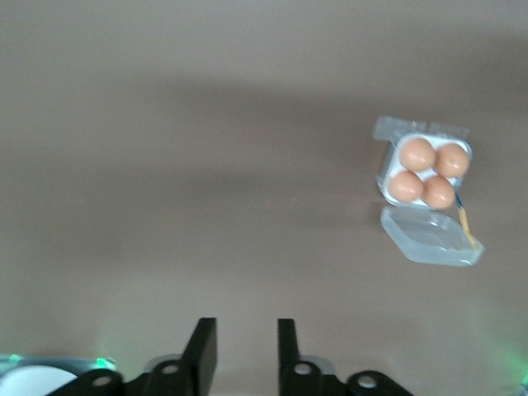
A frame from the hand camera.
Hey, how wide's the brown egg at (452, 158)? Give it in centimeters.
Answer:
3.9
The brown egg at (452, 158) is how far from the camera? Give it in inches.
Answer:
18.0
